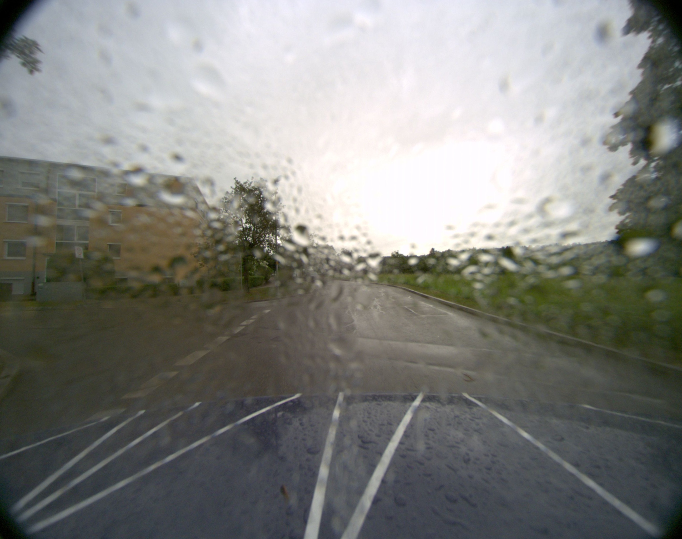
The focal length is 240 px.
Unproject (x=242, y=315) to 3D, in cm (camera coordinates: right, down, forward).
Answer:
(-393, 170, 941)

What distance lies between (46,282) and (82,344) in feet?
65.5

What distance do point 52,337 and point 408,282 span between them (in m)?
20.5

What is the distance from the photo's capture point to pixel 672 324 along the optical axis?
183 inches

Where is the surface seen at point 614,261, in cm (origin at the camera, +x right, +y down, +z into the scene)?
(7712, -285, 6778)

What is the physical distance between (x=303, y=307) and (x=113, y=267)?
14647 mm

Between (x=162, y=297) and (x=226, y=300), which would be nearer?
(x=226, y=300)

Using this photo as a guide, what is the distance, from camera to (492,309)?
796cm

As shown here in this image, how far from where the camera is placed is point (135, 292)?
1606cm

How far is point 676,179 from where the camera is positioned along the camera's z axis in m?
4.05

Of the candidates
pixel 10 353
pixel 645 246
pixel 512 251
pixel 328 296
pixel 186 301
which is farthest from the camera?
pixel 512 251

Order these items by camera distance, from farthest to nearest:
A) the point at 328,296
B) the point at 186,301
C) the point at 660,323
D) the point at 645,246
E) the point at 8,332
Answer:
the point at 328,296 > the point at 186,301 > the point at 8,332 > the point at 660,323 > the point at 645,246

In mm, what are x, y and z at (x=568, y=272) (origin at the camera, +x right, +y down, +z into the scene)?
(65123, 135, 68887)

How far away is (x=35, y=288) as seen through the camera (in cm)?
1759

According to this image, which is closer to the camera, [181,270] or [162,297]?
[162,297]

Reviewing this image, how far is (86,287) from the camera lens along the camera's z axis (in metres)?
15.3

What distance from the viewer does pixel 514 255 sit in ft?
218

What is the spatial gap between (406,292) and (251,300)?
31.1 ft

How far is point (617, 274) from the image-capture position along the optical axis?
2513 inches

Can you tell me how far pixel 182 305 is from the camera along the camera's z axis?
12760 mm

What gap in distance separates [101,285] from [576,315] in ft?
76.8

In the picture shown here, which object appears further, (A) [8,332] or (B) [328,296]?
(B) [328,296]

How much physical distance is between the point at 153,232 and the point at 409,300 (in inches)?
854
